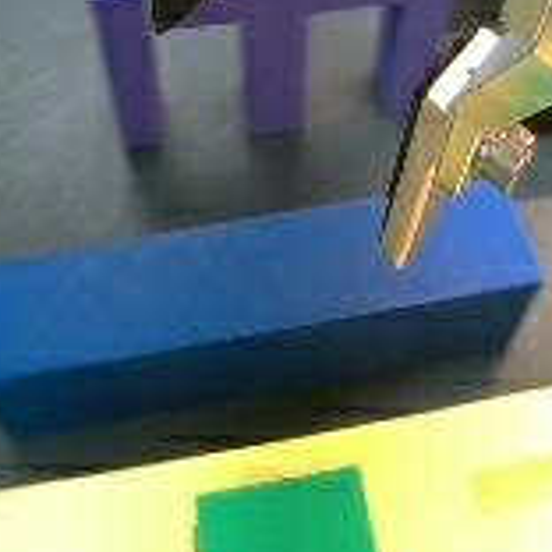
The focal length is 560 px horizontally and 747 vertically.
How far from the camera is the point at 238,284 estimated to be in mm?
197

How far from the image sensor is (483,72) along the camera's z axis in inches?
4.19

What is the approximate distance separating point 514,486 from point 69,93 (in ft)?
0.818

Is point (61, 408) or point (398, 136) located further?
point (398, 136)

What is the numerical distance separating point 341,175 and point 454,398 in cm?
9.3

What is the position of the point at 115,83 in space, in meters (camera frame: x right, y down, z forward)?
(-0.074, -0.067, 0.247)

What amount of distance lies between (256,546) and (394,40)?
197 mm

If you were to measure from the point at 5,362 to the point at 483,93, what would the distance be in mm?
159

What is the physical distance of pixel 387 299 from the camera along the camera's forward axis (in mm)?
195

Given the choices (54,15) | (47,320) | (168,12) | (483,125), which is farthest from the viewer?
(54,15)

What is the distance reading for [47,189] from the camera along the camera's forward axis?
26.2 centimetres

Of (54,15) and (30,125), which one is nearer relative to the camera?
(30,125)

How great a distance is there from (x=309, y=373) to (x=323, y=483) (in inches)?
3.58

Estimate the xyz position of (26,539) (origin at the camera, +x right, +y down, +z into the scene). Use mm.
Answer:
(-65, 51, 144)

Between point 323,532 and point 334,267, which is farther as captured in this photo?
point 334,267

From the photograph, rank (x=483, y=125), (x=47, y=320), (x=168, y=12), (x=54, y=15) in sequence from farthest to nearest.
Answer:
(x=54, y=15)
(x=47, y=320)
(x=168, y=12)
(x=483, y=125)

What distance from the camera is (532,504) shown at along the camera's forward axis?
0.157 metres

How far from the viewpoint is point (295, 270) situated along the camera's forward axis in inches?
7.85

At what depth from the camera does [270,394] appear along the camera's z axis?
8.67 inches

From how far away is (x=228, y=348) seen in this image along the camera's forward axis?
19.3 centimetres

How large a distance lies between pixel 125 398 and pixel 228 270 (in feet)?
0.169

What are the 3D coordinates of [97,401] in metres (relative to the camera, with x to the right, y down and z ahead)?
(-0.065, 0.034, 0.202)

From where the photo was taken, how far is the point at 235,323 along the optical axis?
0.190 m
